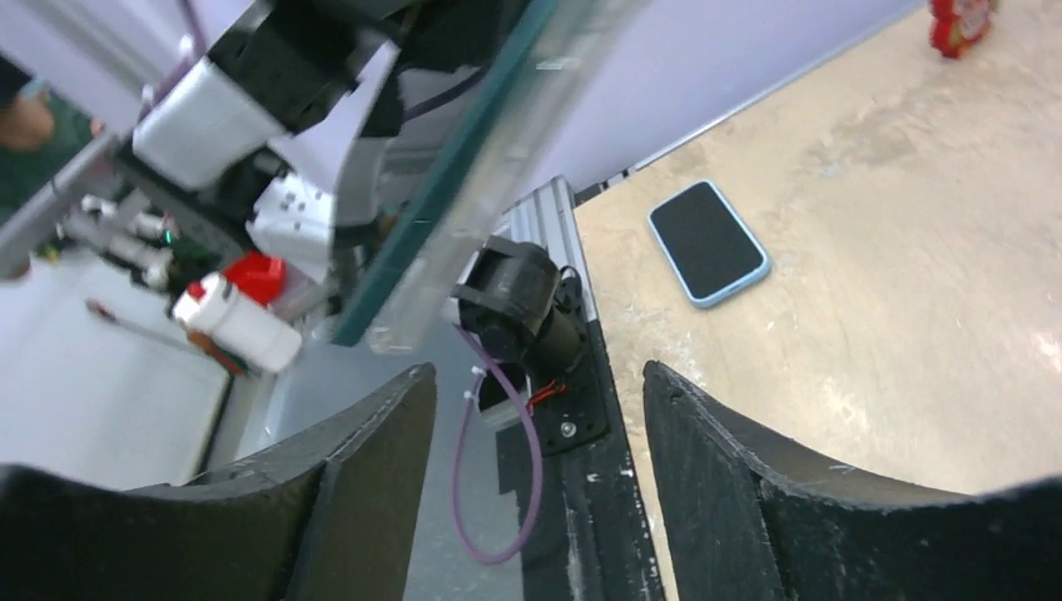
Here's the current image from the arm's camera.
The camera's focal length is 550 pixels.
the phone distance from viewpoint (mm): 503
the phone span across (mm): 77
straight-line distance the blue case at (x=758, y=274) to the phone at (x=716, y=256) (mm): 47
